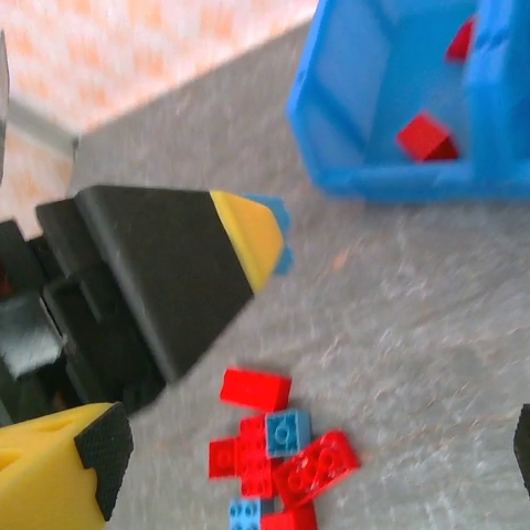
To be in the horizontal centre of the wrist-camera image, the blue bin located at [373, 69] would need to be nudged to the left.
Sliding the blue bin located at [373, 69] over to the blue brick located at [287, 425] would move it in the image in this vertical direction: down.
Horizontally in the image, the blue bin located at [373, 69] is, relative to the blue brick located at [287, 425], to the right.
